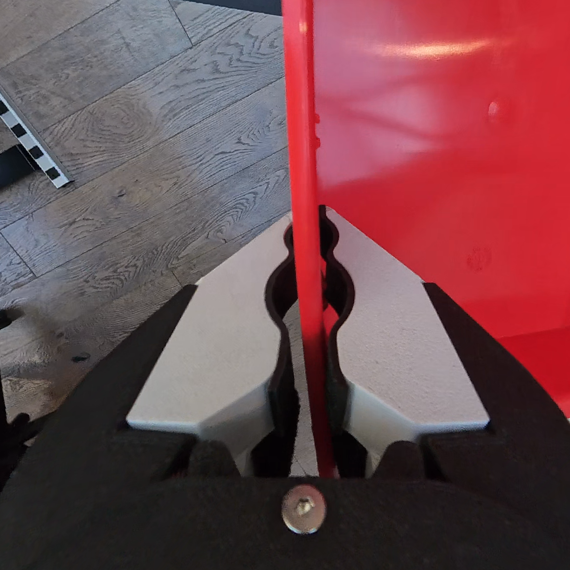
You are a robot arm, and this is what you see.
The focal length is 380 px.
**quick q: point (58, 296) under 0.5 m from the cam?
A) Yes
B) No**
B

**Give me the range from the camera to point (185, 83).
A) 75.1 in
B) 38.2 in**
B

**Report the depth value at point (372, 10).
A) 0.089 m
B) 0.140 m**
B

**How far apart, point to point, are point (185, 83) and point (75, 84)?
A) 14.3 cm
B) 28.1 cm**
B

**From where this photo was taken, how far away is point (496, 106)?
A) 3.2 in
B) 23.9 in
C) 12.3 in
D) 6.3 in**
D

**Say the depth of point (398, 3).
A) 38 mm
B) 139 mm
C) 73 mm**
B

